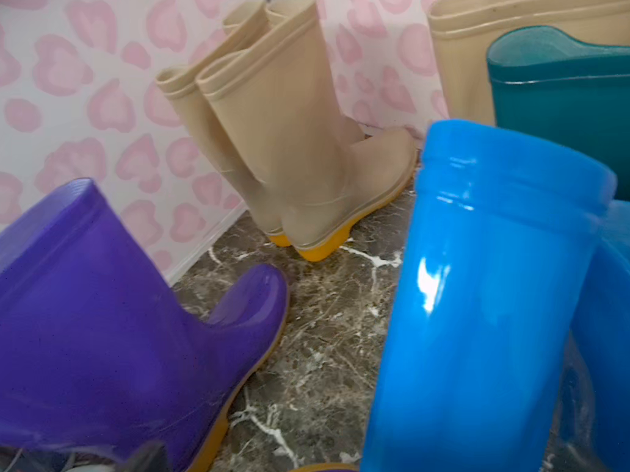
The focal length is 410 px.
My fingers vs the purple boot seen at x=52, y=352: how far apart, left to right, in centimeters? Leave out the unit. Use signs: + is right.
-21.2
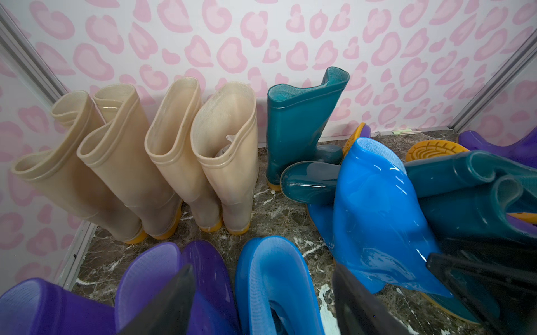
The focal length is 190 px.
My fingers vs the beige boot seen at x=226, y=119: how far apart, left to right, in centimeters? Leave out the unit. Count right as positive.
-6.2
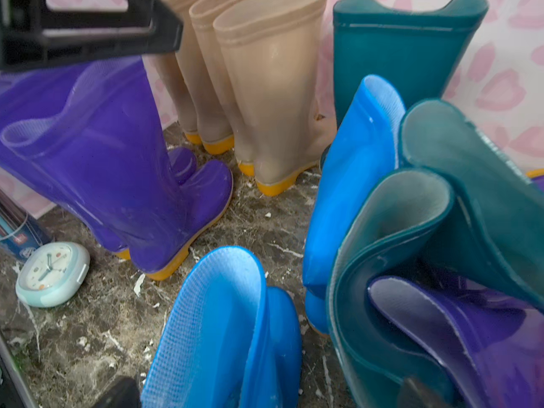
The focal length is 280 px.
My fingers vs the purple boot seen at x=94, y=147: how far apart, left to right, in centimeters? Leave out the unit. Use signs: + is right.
-17.2
